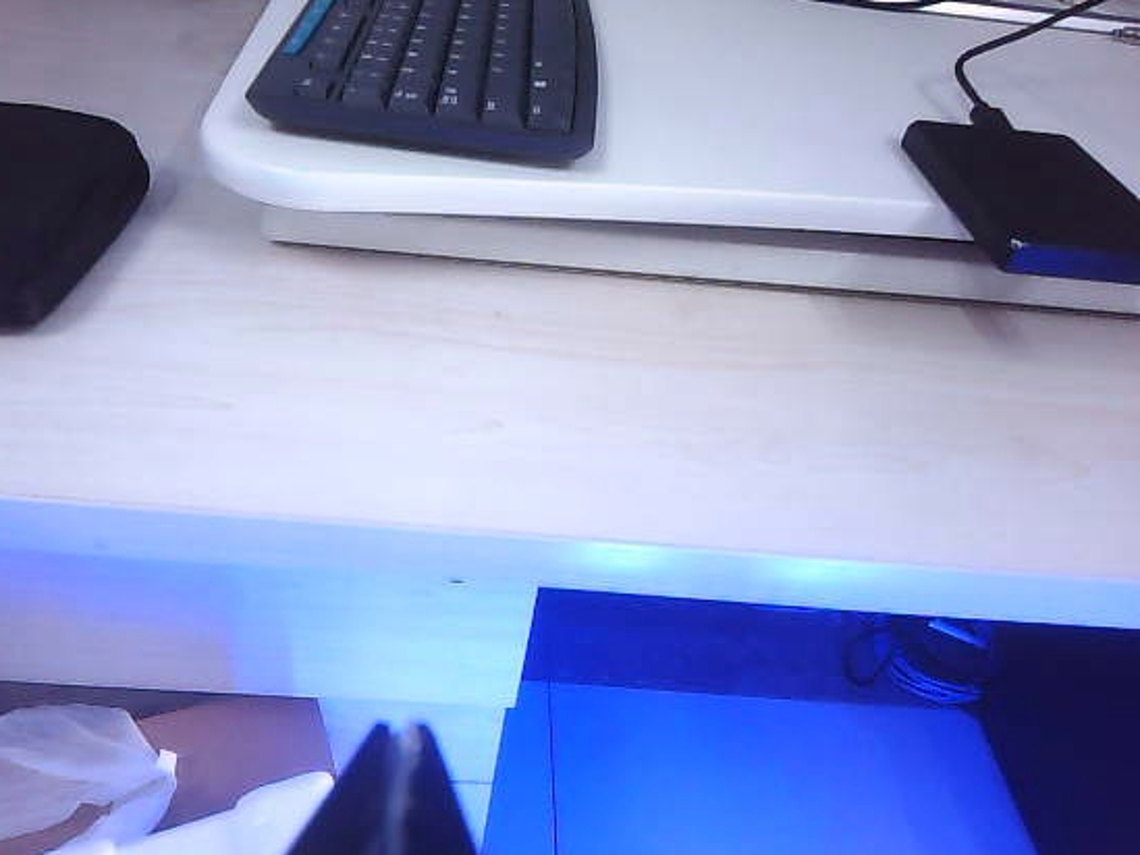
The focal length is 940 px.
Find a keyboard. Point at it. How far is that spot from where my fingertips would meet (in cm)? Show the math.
Where the fingertips would meet: at (400, 741), depth ~ 9.5 cm
Keyboard: at (445, 38), depth ~ 44.9 cm
Forward = object depth - fingertip depth = 44.9 - 9.5 = 35.4 cm
Right of the fingertips ~ -1.3 cm
Down from the fingertips ~ -19.3 cm
Total distance = sqrt(forward**2 + right**2 + down**2) = sqrt(35.4**2 + (-1.3)**2 + (-19.3)**2) = 40.3 cm
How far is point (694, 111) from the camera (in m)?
0.466
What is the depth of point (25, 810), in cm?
51.6
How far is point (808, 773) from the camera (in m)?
1.054
